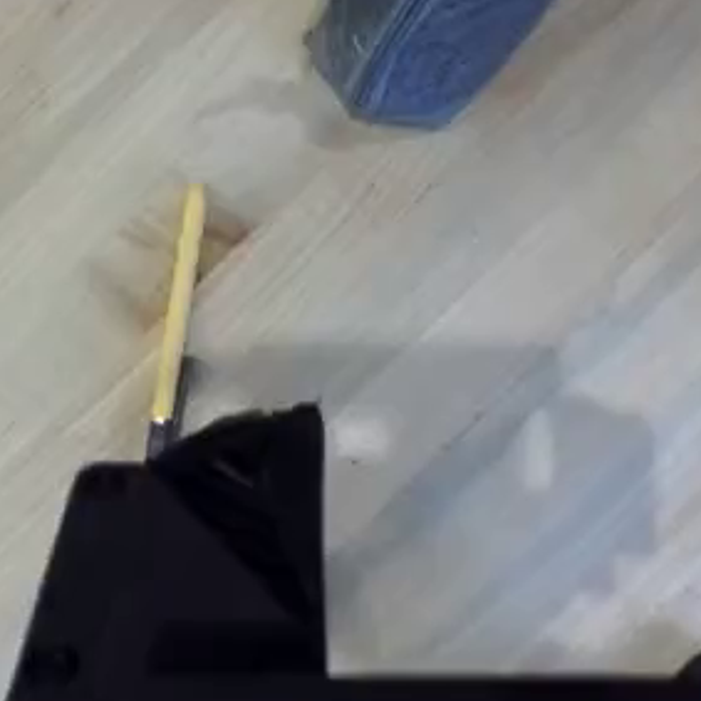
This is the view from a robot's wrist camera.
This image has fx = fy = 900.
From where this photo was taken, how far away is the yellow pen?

The yellow pen sits about 42.2 cm away.

